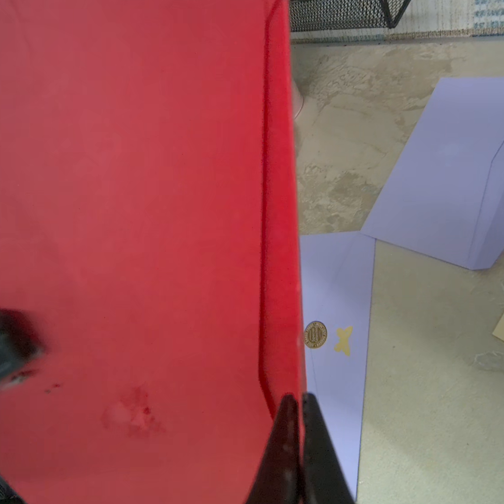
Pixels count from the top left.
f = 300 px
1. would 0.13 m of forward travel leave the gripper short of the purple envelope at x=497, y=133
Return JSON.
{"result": true}
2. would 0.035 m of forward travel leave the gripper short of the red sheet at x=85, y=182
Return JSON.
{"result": false}
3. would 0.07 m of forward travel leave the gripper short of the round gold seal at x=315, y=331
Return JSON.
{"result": true}
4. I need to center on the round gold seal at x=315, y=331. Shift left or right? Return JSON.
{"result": "right"}
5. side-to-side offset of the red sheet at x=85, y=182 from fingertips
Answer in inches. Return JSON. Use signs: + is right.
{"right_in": -2.2}
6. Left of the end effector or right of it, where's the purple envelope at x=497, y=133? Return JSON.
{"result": "right"}
